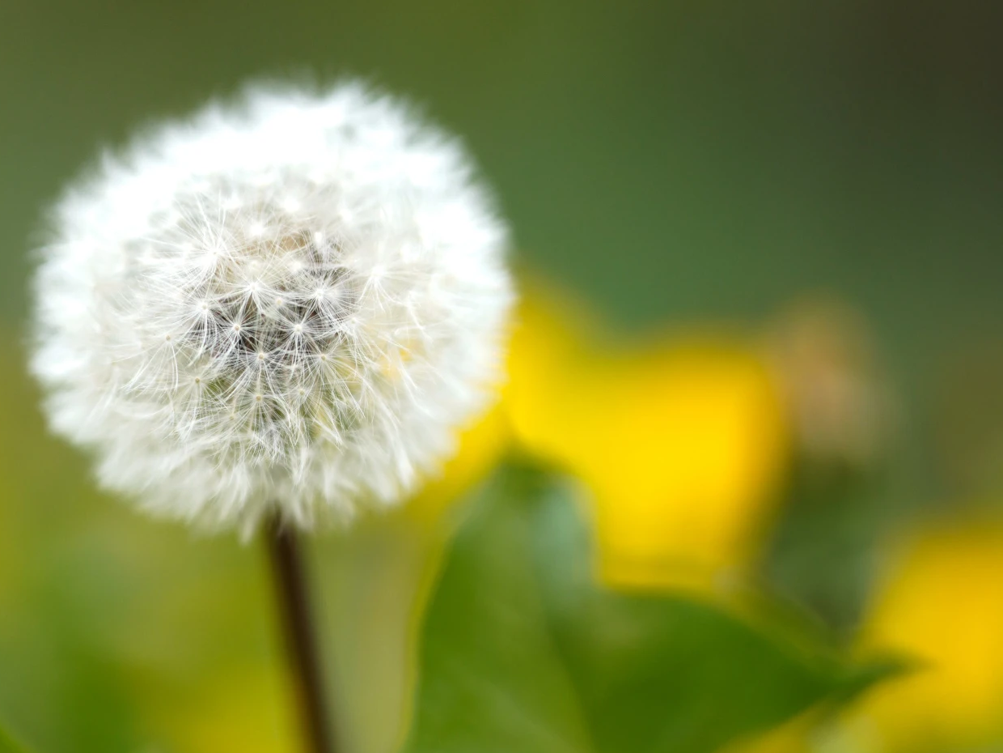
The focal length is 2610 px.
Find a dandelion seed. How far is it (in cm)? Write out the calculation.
Position in the image: (272, 308)
Edges: (48, 399), (500, 220)
Size in pixels = √((500 − 48)² + (399 − 220)²) = 486 px
Physical size ≈ 4.5 cm
Depth = focal length × physical size ÷ size in pixels = 2610 × 4.5 ÷ 486 = 24.2 cm
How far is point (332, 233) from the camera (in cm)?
24.3
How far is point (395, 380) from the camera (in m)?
0.240
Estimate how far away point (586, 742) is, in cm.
24.9
